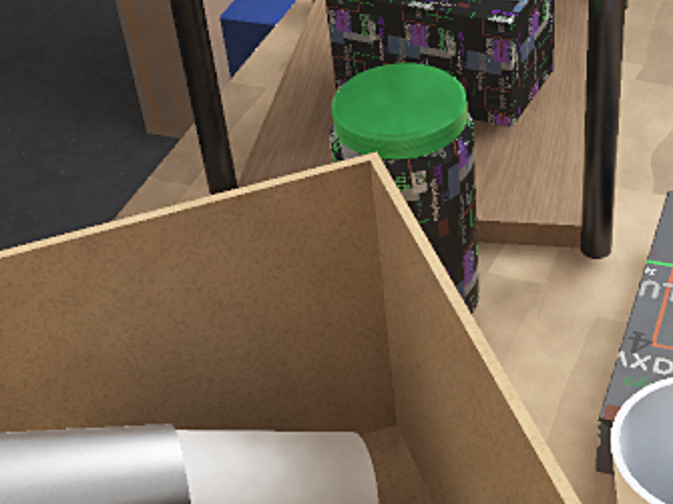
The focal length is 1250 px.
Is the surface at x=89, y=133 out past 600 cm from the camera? No.
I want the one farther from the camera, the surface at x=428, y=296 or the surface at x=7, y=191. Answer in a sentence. Between the surface at x=428, y=296 and the surface at x=7, y=191, the greater distance from the camera belongs to the surface at x=7, y=191.
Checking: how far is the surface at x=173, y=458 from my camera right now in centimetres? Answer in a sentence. The surface at x=173, y=458 appears at a camera distance of 44.0 cm.
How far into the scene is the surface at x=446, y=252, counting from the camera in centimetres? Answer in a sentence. The scene depth at the surface at x=446, y=252 is 64.2 cm.
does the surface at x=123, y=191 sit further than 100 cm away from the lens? Yes.
